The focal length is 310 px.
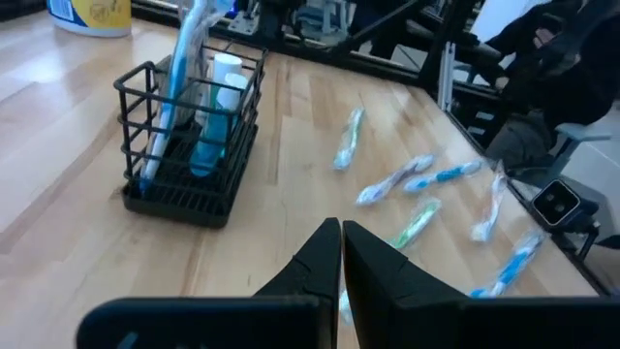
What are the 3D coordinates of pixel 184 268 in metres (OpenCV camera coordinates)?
(-0.081, 0.057, 0.198)

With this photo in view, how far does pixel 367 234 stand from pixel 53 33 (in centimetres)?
57.9

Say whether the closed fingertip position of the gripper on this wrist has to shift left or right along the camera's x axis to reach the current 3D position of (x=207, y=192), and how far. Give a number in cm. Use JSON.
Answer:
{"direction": "left", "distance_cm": 8.2}

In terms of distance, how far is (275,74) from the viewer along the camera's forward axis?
54.1 cm

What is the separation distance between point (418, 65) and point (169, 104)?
0.63m

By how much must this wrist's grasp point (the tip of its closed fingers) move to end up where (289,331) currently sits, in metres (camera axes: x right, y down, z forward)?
(-0.013, -0.001, -0.074)

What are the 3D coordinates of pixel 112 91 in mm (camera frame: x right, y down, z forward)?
(-231, -99, 359)

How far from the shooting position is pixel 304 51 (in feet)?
2.14

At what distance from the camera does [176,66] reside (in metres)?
0.20

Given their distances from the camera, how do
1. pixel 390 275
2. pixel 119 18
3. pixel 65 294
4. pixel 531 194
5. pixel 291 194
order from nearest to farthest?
pixel 390 275
pixel 65 294
pixel 291 194
pixel 531 194
pixel 119 18

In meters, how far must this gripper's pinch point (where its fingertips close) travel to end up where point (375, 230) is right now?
0.17

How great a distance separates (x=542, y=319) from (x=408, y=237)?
245 millimetres

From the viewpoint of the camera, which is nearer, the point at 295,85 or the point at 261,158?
the point at 261,158

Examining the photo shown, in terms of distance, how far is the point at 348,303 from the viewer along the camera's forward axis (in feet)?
0.67

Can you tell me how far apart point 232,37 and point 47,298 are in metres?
0.59

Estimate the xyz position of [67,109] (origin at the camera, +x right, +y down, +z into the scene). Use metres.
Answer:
(-0.245, -0.068, 0.310)

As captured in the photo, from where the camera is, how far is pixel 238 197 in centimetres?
26.5

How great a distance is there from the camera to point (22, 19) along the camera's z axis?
460 mm

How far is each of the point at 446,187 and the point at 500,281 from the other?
12.9cm

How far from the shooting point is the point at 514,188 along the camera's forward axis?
400mm

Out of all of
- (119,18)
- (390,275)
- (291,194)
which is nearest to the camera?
(390,275)

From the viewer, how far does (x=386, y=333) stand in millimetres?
63

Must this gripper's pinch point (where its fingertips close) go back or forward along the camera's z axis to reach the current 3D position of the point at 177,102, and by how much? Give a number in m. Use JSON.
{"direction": "forward", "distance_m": 0.087}

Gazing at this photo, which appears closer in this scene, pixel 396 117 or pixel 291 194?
pixel 291 194

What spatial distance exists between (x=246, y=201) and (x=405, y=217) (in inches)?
5.83

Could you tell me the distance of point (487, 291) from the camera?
243 millimetres
